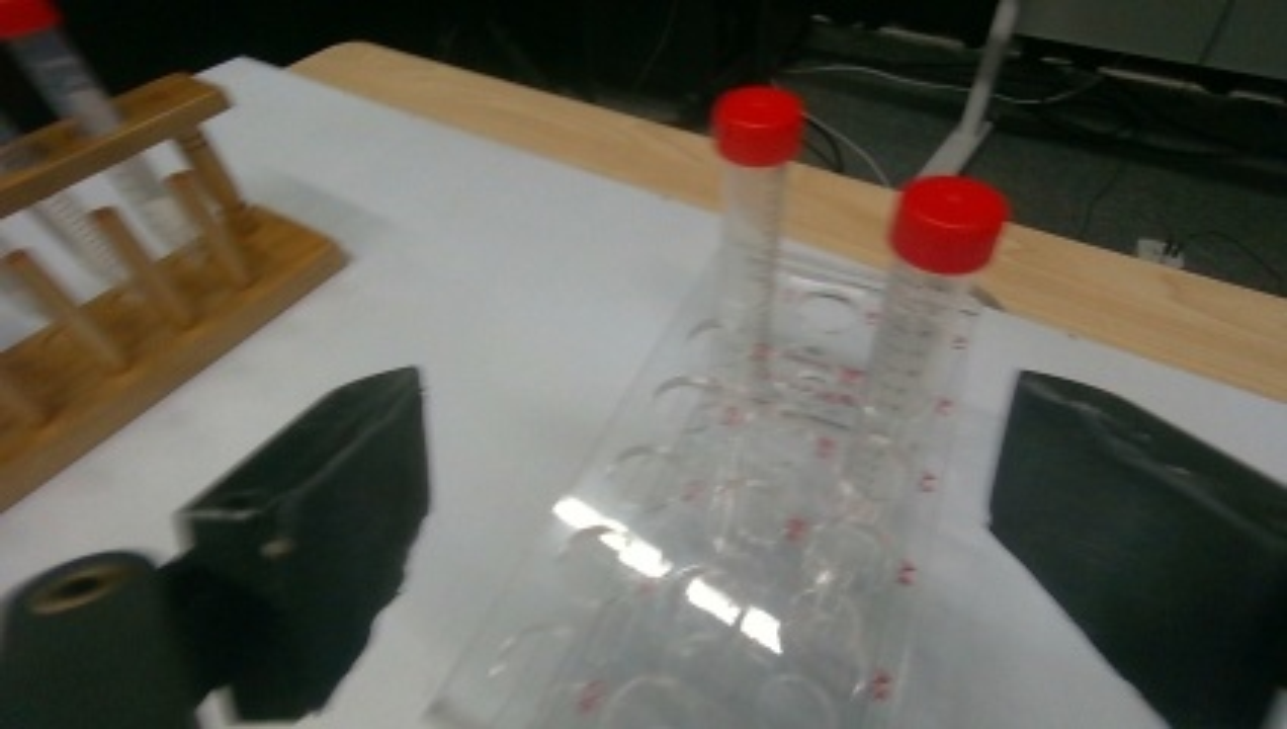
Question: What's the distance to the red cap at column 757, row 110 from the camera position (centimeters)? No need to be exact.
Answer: I'd say 16 cm.

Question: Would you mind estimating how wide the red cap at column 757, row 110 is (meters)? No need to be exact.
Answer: 0.02 m

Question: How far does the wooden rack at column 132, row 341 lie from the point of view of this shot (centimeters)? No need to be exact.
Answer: The camera is 28 cm from the wooden rack at column 132, row 341.

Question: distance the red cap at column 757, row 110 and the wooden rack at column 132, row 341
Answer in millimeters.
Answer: 277 mm

